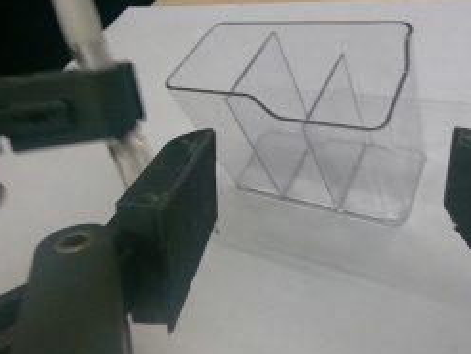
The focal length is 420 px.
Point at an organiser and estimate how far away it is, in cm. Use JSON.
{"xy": [297, 87], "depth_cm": 27.8}
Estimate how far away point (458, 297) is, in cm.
21.1
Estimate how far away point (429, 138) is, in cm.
28.5
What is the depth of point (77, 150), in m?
0.40
